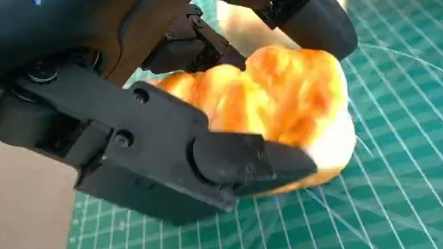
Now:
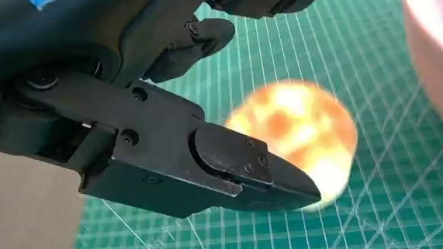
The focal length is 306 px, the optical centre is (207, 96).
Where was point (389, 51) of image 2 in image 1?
out of view
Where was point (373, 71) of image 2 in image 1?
out of view
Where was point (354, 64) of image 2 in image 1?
out of view
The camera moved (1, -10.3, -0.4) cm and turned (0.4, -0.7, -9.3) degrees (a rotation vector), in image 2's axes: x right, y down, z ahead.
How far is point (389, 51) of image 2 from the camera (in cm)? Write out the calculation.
Same point in image 1: out of view, so can't triangulate
Estimated depth: about 22.6 cm
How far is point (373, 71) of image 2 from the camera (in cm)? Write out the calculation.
Same point in image 1: out of view, so can't triangulate
Estimated depth: about 21.9 cm
